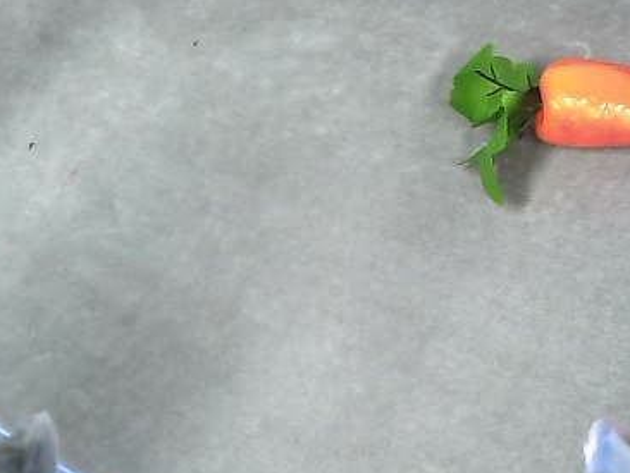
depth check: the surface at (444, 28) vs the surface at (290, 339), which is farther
the surface at (444, 28)
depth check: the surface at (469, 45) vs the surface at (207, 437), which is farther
the surface at (469, 45)
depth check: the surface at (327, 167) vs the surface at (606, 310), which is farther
the surface at (327, 167)
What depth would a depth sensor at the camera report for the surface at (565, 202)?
14.9in
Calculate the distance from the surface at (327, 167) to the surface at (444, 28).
4.2in
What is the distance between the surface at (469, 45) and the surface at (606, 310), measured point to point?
6.8in
